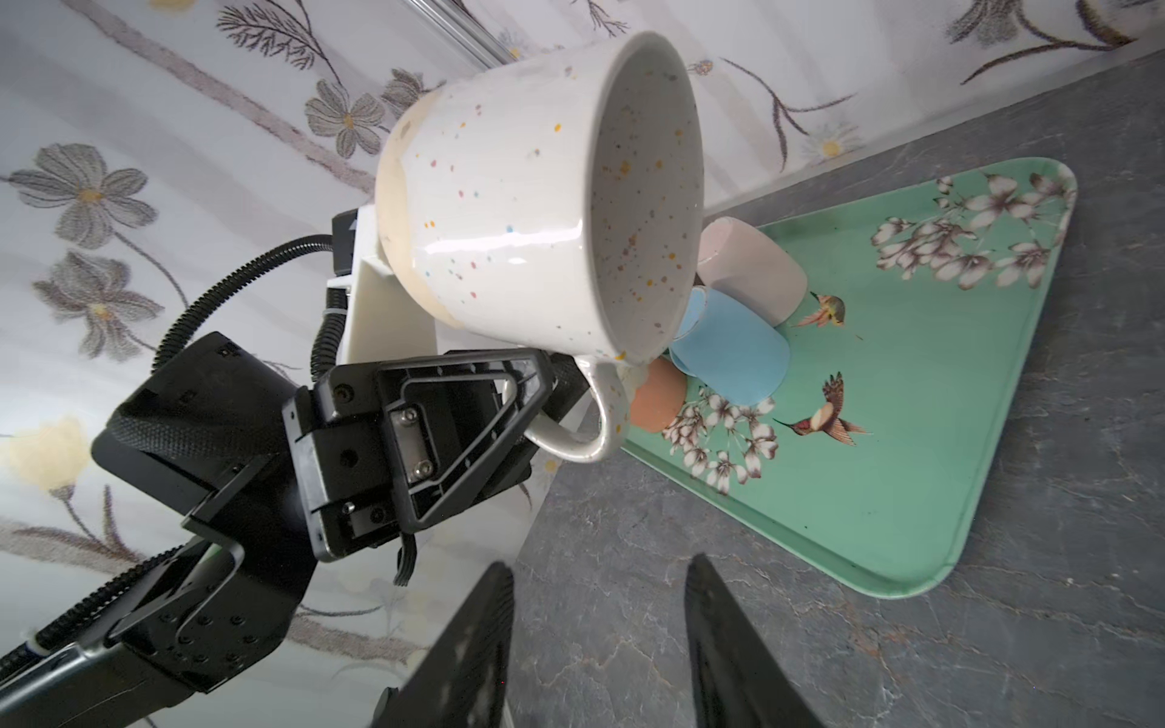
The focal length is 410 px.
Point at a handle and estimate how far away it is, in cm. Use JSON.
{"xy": [548, 433], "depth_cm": 15.5}
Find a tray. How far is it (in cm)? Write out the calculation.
Pixel: (867, 506)
Edge pixels: (768, 537), (995, 163)
Size in pixels = √((995 - 768)² + (537 - 163)²) = 437 px
Actual size ≈ 31.4 cm
Distance = focal length · actual size / size in pixels = 410 · 31.4 / 437 = 29.5 cm
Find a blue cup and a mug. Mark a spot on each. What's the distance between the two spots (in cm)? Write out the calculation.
Blue cup: pixel (730, 350), depth ≈ 36.2 cm
Mug: pixel (540, 175), depth ≈ 9.8 cm
Offset in the image plane ≈ 13.7 cm
Depth offset = 36.2 - 9.8 = 26.4 cm
Distance = √(offset in the image plane² + depth offset²) = √(13.7² + 26.4²) = 29.7 cm
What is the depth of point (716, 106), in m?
0.550
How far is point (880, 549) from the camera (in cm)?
26.6
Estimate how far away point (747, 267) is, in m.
0.397
